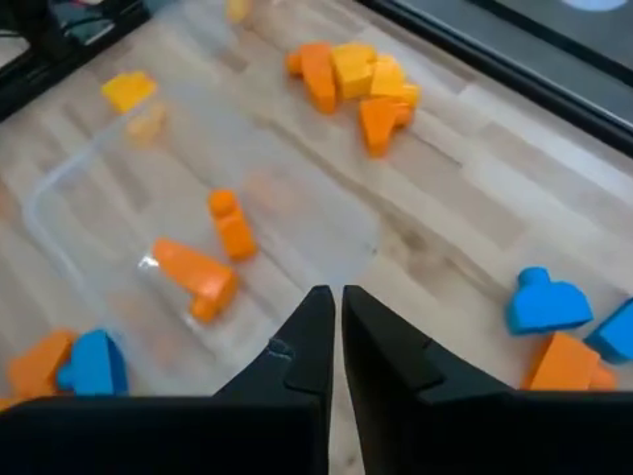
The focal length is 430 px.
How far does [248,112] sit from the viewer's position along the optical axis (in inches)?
22.01

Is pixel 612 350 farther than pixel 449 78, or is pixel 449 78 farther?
pixel 449 78

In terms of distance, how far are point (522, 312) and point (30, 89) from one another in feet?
2.269

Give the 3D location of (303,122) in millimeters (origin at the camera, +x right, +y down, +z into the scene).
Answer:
(-16, -147, 544)

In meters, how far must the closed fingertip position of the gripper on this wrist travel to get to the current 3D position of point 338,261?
0.350

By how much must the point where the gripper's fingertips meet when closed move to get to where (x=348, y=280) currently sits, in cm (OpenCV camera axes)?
(2.6, 2.7, 34.0)

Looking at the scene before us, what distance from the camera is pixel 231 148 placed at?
0.537 meters

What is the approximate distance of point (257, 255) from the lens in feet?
1.546

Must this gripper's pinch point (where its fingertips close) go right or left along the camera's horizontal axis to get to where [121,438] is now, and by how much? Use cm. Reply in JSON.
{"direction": "left", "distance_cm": 2.3}

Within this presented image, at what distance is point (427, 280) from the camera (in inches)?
17.41

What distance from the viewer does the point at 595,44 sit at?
1624mm

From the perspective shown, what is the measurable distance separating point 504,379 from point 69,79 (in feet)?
2.257

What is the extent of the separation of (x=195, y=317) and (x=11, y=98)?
44.0 cm

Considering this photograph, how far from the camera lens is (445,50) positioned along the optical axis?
56.9 cm

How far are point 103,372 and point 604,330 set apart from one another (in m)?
0.455

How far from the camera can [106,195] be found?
0.525 metres

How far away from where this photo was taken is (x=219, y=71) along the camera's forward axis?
596 millimetres

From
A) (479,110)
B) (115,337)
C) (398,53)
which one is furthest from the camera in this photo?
(398,53)

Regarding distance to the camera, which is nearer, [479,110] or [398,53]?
[479,110]

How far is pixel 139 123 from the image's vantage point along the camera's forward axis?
22.26 inches

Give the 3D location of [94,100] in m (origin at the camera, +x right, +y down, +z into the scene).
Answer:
(-0.316, -0.194, 0.596)

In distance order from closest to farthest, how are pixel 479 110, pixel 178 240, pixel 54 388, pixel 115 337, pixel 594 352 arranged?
pixel 594 352, pixel 54 388, pixel 115 337, pixel 178 240, pixel 479 110

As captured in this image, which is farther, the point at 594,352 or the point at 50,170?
the point at 50,170

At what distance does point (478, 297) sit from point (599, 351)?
0.111m

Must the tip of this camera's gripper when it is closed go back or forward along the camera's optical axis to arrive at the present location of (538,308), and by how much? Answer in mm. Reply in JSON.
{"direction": "forward", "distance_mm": 280}

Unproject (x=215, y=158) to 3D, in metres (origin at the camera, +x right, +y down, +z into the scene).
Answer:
(-0.126, -0.098, 0.533)

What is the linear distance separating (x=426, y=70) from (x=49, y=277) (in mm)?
528
